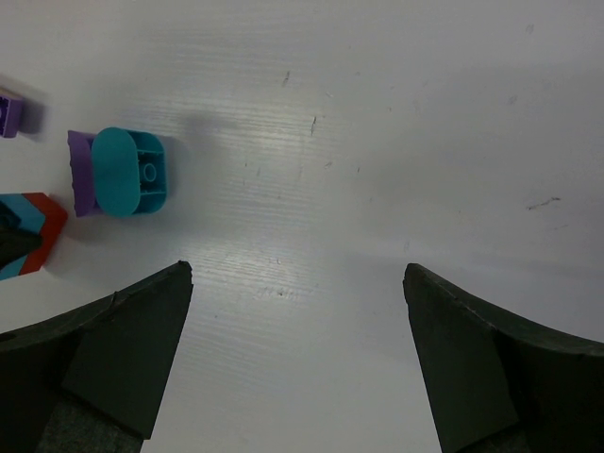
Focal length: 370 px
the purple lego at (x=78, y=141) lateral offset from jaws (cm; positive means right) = -16
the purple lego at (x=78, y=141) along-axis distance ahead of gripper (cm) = 13
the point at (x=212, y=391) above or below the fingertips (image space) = below
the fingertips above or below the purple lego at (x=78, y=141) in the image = below
